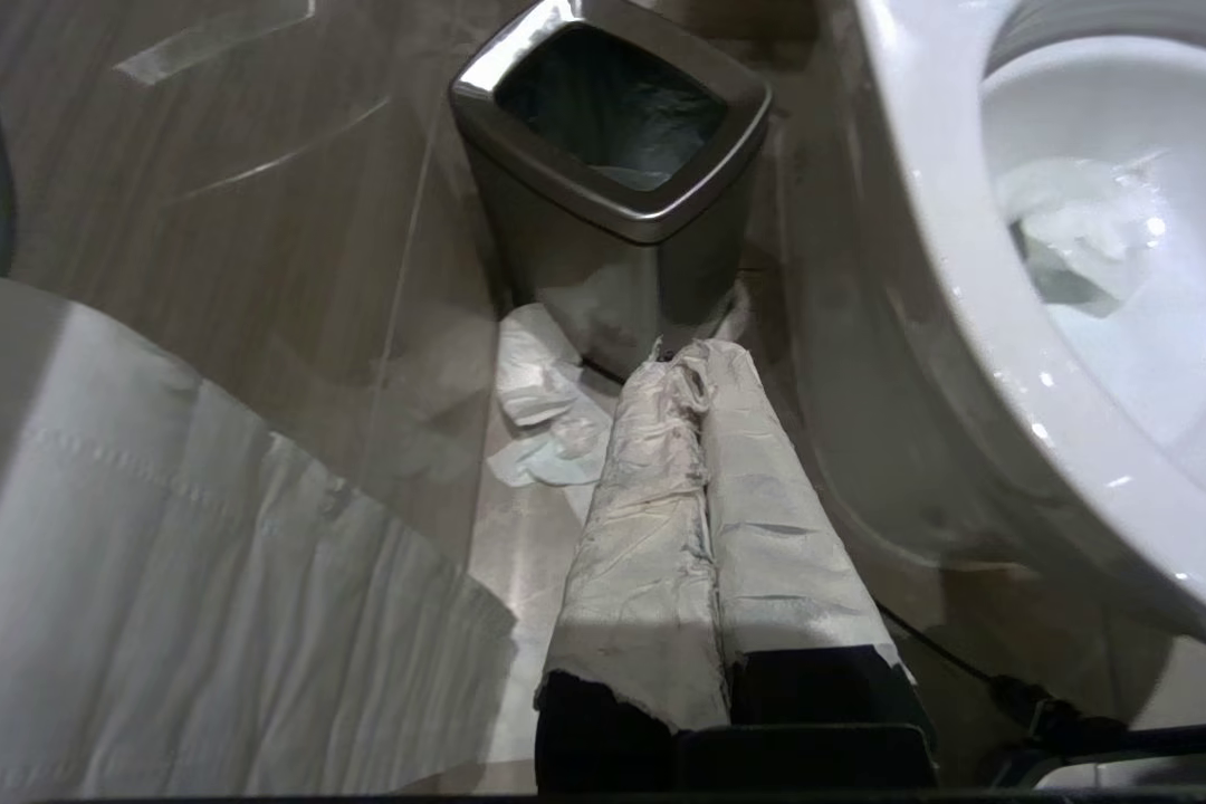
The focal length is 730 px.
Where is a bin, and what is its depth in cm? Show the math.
Position in the image: (611, 113)
Edges: (453, 81), (738, 258)
Size in the image = √((738 − 453)² + (258 − 81)²) = 335 px
True size ≈ 28.6 cm
Distance = focal length × true size ÷ size in the image = 730 × 28.6 ÷ 335 = 62.3 cm
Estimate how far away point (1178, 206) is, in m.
0.499
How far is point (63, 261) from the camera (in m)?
0.227
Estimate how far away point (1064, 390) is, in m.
0.316
